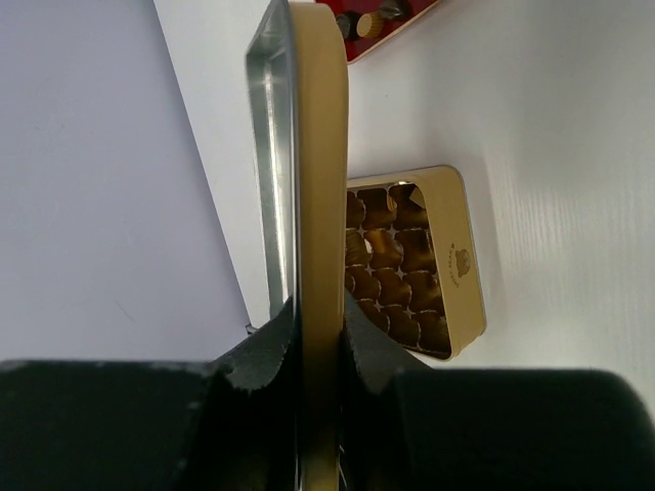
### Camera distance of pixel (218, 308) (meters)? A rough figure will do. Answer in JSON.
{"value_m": 0.86}

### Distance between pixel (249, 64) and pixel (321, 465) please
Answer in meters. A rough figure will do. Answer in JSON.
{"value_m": 0.20}

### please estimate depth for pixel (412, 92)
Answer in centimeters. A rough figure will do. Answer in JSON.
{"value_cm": 38}

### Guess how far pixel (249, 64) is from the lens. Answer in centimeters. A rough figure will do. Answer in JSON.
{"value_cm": 22}

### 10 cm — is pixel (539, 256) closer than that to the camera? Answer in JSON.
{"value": false}

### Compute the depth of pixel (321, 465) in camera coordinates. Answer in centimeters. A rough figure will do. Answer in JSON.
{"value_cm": 11}

